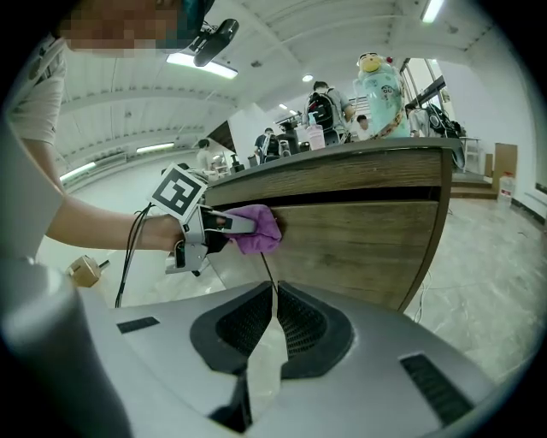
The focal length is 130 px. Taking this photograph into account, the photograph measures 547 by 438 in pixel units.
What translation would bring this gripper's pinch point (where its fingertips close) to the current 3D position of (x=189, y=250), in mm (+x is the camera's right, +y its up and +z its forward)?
(-127, 3, 70)

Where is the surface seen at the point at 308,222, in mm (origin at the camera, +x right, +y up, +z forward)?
(63, -9, 238)

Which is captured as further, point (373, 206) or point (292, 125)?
point (292, 125)

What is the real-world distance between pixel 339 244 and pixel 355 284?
11.6cm

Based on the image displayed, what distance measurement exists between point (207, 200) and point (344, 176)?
36.6 centimetres

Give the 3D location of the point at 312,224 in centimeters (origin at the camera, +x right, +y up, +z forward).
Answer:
(6.9, -1.3, 23.6)

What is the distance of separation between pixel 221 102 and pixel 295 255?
380.1 cm

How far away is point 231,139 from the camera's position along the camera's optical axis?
3492mm

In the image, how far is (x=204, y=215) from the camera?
0.183 metres

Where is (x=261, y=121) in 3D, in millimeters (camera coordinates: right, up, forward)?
(-356, 2544, 2926)

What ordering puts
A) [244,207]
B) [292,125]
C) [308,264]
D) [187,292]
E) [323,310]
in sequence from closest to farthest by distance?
[323,310], [244,207], [308,264], [292,125], [187,292]

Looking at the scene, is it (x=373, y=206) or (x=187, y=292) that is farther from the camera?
(x=187, y=292)

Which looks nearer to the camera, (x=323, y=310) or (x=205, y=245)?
(x=323, y=310)

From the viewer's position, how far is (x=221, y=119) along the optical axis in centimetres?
309.9

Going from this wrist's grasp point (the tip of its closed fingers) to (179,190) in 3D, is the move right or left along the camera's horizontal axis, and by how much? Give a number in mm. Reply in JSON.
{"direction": "left", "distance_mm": 125}

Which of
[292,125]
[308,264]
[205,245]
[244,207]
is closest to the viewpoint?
[205,245]

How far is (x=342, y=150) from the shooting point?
5.93 inches

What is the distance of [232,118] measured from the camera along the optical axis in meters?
3.044

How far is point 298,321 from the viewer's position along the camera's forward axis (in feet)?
0.243

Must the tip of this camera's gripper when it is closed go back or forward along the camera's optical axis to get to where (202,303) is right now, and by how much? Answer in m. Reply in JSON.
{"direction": "back", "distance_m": 0.043}

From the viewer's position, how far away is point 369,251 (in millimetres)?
199

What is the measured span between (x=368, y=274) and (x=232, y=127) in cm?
425.7

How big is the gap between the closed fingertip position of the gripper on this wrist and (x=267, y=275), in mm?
317

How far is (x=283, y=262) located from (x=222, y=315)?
28.1cm

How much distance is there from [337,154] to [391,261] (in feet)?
0.691

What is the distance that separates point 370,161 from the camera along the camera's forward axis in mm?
143

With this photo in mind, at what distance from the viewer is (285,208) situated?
0.816ft
